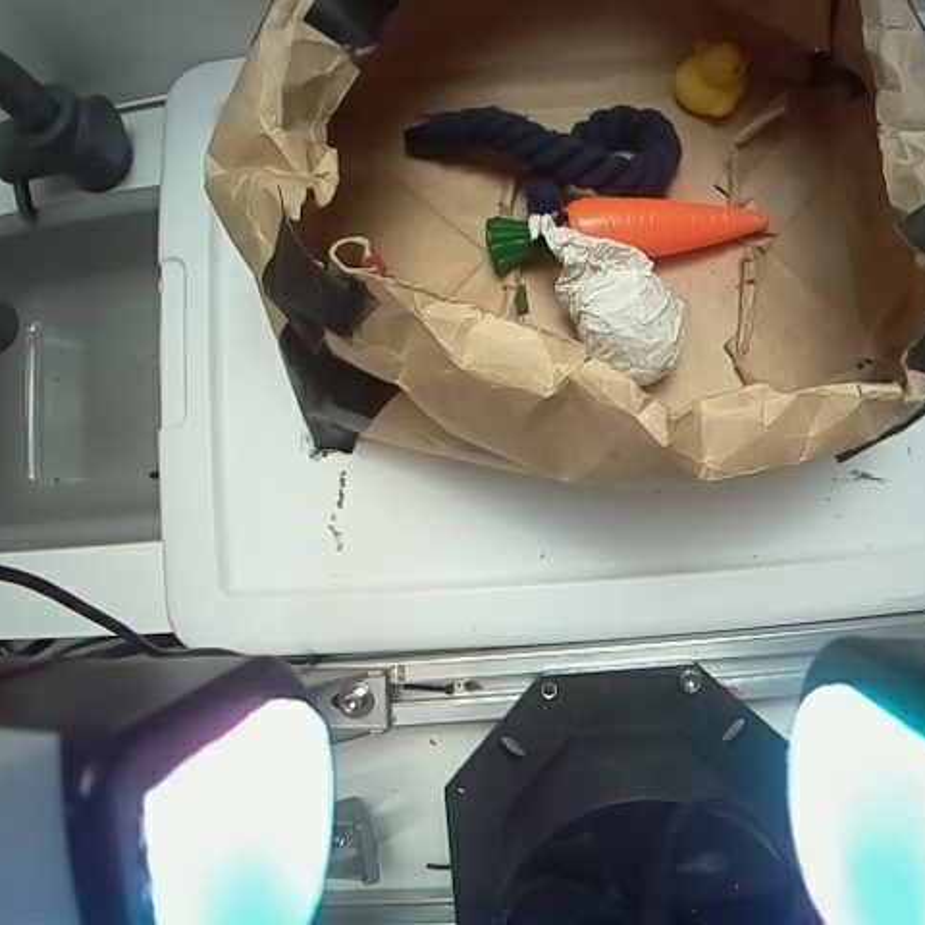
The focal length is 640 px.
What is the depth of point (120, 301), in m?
0.325
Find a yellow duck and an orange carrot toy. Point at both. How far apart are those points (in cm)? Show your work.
Yellow duck: at (712, 78), depth ≈ 28.7 cm
Orange carrot toy: at (660, 226), depth ≈ 28.5 cm
Difference across the image ≈ 7.8 cm
Depth difference = 28.7 − 28.5 = 0.2 cm
Straight-line distance = √(difference across the image² + depth difference²) = √(7.8² + 0.2²) = 7.8 cm
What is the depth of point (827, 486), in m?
0.295
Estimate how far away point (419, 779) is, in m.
0.295
